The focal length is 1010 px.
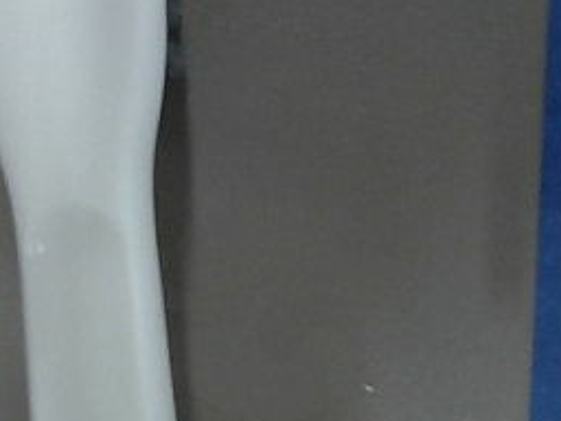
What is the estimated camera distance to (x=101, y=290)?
6.79 inches

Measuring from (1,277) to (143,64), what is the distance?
0.066 m

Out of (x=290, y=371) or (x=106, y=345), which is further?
(x=290, y=371)

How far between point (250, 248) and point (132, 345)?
0.132 ft

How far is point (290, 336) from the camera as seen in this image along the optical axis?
0.211 meters

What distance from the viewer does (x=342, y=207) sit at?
0.205 m

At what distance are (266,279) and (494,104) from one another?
2.26 inches

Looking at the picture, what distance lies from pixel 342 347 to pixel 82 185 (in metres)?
0.070

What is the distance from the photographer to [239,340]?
21.1 cm

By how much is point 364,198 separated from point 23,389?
0.270 feet

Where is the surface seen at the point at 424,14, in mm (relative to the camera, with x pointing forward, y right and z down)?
(198, 28, -38)

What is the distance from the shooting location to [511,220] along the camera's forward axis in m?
0.206

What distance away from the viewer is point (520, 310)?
0.209 meters

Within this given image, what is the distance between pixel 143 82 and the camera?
170 millimetres

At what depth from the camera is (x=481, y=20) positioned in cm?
19.8

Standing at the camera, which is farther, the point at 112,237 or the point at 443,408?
the point at 443,408

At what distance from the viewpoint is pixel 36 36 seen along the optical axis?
16.2cm

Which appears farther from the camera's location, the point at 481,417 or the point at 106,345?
the point at 481,417

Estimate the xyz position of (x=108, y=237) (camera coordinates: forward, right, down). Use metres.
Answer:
(0.171, -0.029, 0.005)

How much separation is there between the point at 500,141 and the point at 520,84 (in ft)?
0.038

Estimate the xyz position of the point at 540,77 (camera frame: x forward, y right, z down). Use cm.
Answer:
(20.0, 5.0, -2.6)
